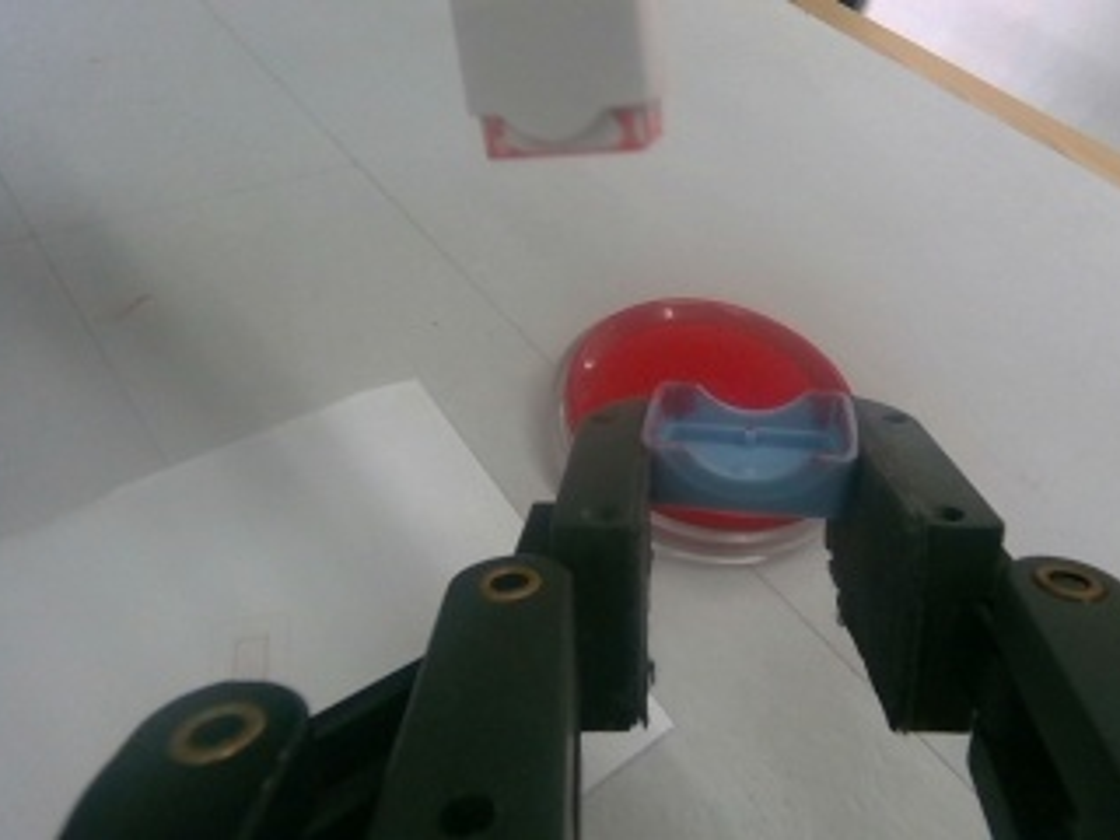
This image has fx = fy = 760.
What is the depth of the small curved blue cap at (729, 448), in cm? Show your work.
Actual size ≈ 2.2 cm
Edge pixels: (645, 443), (854, 457)
Apparent size = sqrt((854 - 645)^2 + (457 - 443)^2) = 209 px
Depth = focal length * actual size / apparent size = 760 * 2.2 / 209 = 8.0 cm
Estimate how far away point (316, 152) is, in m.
0.254
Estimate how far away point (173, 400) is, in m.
0.177
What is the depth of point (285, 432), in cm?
17.7
